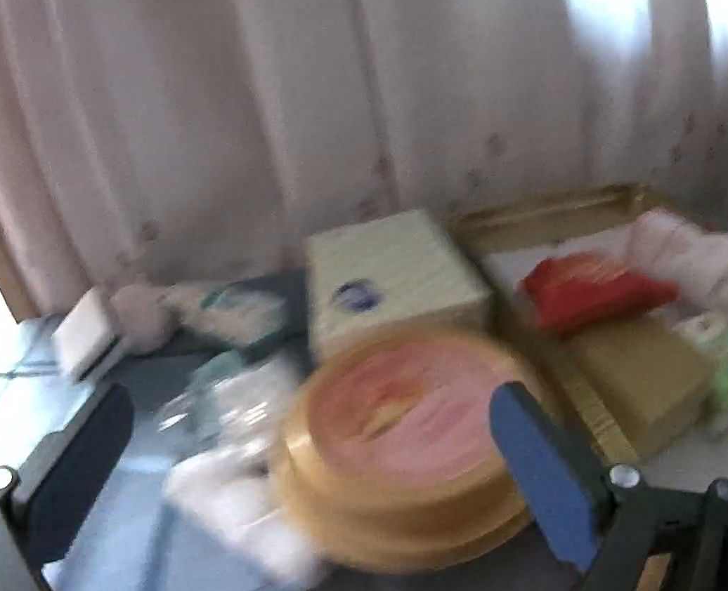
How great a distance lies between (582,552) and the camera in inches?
2.49

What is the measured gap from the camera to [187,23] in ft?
0.827

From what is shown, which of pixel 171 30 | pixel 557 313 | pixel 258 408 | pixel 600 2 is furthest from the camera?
pixel 600 2

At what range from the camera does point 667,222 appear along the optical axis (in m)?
0.245

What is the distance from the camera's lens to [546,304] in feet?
0.651

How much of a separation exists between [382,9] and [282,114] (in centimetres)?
11.2

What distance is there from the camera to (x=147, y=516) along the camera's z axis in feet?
0.584

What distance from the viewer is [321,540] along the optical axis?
136 mm

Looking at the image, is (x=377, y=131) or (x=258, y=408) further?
(x=377, y=131)

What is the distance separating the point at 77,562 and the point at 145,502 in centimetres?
5.3

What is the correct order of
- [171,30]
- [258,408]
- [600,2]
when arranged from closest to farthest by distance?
[258,408] → [171,30] → [600,2]

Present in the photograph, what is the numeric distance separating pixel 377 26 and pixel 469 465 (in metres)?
0.293

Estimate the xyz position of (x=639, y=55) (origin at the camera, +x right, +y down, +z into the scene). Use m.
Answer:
(0.269, -0.213, 0.296)

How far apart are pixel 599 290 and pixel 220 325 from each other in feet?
0.723

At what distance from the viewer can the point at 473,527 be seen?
12.6 centimetres

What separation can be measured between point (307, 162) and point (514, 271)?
18.0 centimetres

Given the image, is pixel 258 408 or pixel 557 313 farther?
pixel 258 408

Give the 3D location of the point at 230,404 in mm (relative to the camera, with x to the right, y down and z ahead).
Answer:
(-67, 57, 211)

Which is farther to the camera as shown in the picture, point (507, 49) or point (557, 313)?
point (507, 49)

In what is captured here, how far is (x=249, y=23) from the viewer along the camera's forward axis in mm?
254

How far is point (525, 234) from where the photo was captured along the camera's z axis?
33.5cm

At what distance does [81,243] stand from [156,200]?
0.092 m

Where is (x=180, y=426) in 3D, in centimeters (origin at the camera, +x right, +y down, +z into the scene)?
(-10.8, 8.1, 23.4)
